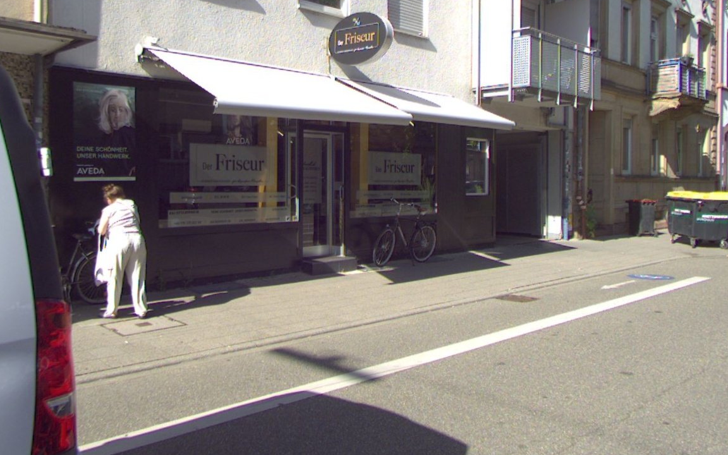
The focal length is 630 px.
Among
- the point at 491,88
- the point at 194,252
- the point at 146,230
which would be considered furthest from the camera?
the point at 491,88

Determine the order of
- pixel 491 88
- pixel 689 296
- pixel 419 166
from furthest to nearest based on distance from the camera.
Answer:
pixel 491 88, pixel 419 166, pixel 689 296

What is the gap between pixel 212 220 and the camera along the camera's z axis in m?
8.93

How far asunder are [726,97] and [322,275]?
22764 millimetres

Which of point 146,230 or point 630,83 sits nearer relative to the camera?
point 146,230

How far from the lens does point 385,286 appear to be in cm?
944

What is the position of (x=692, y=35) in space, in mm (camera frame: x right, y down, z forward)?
(11521, -6616, 23571)

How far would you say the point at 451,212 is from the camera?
1326 centimetres

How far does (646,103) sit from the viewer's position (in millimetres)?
20662

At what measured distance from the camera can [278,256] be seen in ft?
32.3

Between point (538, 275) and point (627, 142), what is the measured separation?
1142 cm

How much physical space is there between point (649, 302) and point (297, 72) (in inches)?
225

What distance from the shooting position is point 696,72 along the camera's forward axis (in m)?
20.9

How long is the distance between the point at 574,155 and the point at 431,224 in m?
6.91

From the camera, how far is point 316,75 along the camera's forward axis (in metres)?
9.74

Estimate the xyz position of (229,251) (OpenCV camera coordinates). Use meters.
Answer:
(-2.01, 0.35, 9.19)

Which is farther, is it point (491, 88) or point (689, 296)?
point (491, 88)

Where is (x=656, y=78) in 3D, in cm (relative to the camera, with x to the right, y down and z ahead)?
(899, -451, 2062)

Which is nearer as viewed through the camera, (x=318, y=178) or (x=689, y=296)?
(x=689, y=296)

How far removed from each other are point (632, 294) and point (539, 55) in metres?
5.42

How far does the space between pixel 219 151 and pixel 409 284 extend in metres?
3.45

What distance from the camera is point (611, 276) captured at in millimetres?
11405

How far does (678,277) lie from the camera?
1135 centimetres
